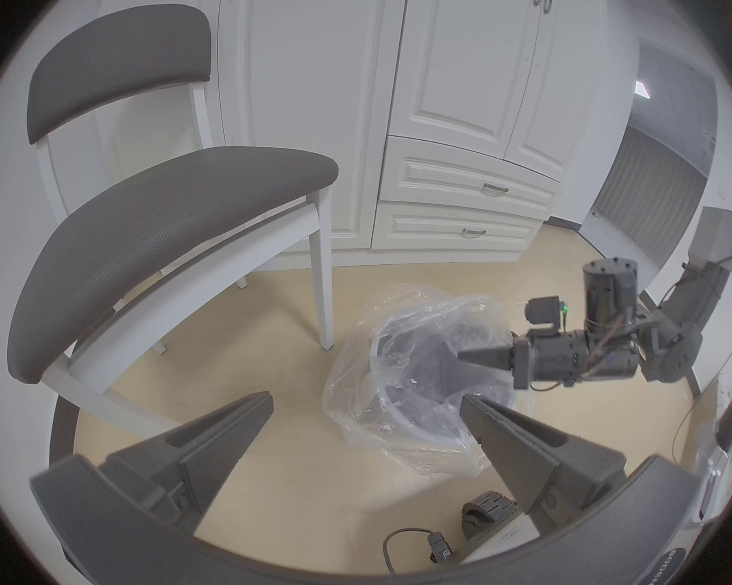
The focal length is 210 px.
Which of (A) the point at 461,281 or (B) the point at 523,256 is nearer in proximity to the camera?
(A) the point at 461,281

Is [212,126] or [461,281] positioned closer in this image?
[212,126]

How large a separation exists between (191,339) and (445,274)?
2.920ft

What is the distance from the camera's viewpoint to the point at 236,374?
1.466ft

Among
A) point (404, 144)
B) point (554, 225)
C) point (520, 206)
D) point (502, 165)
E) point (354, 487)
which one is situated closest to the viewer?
point (354, 487)

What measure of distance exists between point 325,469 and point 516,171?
98.6 cm

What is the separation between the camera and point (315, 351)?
1.716 feet

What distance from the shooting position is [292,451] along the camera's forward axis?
1.168ft

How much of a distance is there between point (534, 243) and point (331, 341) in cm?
145.6

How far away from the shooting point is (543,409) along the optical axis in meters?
0.439

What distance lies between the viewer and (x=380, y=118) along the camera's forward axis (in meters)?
0.419

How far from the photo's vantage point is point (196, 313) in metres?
0.546

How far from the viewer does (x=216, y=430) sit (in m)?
0.054

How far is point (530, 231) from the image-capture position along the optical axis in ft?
2.577

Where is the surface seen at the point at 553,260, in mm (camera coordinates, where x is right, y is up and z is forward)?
(1177, 203, 1044)

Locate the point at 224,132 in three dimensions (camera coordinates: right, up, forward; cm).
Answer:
(-33.1, 37.8, 36.0)

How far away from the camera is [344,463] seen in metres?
0.353

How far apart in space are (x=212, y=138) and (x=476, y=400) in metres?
0.651

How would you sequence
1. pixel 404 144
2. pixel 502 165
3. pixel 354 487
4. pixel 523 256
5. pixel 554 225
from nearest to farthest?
1. pixel 354 487
2. pixel 404 144
3. pixel 502 165
4. pixel 523 256
5. pixel 554 225

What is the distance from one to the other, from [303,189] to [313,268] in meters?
0.167

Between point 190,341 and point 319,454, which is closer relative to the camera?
point 319,454

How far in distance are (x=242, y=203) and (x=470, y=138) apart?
0.633m

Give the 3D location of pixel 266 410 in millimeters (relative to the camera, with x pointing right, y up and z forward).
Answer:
(-47, -56, 87)
